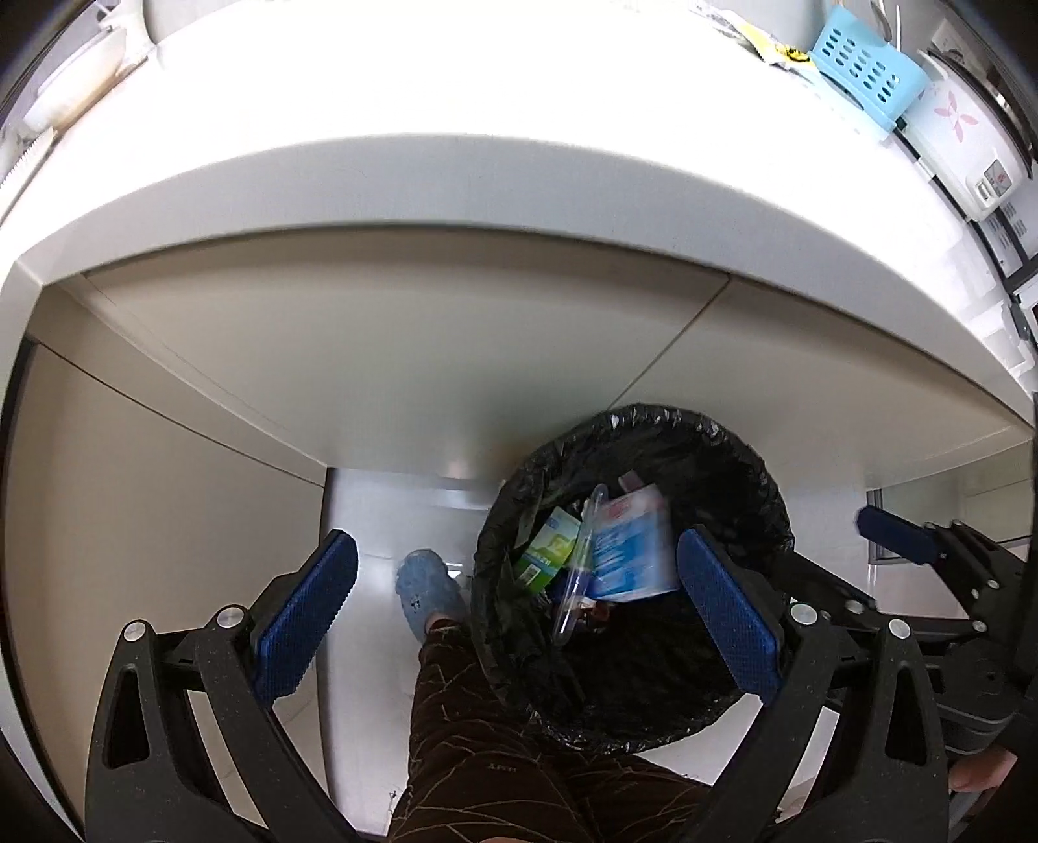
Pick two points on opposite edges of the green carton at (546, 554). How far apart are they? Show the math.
Real span ≈ 10.4 cm
Endpoints: (524, 586), (574, 517)
Apparent span = √((574 - 524)² + (586 - 517)²) = 85 px
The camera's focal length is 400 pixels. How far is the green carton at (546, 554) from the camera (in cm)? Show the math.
Distance from the camera = focal length × real span / apparent span = 400 × 10.4 / 85 = 48.9 cm
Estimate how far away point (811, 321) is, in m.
0.172
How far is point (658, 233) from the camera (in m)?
0.115
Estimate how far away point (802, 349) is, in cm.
20.1
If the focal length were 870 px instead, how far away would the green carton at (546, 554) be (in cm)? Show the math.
Distance from the camera = focal length × real span / apparent span = 870 × 10.4 / 85 = 106.4 cm
